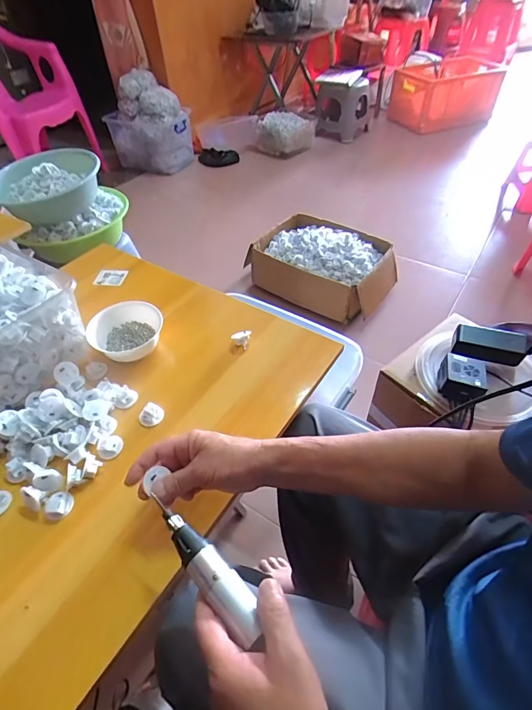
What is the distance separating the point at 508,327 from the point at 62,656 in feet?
4.15

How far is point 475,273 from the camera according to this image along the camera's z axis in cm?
134.8

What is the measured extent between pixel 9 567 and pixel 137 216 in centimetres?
171.0

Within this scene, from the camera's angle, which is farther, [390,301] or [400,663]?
[390,301]

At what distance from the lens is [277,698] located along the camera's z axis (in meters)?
0.26

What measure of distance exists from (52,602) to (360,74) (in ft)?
7.15

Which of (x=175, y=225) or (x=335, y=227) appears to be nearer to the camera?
(x=335, y=227)

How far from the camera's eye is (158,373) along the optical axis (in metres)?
0.60

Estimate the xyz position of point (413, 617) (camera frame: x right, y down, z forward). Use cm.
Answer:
(15.5, 27.5, 41.2)

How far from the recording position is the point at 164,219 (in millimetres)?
1876

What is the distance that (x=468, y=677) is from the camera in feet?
1.10

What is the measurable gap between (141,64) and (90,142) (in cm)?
43.6

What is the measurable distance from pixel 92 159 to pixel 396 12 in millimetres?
1626

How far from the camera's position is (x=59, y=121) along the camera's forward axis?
5.652 feet

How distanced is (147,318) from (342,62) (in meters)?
2.10

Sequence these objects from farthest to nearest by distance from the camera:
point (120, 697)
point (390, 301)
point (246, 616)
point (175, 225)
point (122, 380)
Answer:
1. point (175, 225)
2. point (390, 301)
3. point (120, 697)
4. point (122, 380)
5. point (246, 616)

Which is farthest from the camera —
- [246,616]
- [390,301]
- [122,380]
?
[390,301]

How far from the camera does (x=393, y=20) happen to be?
70.40 inches

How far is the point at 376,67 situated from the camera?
6.206 feet

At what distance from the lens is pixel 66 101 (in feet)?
5.54

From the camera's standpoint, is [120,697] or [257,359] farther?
[120,697]

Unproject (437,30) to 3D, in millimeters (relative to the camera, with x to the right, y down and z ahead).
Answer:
(890, -1679, 2035)

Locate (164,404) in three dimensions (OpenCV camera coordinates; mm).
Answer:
(-146, 71, 565)
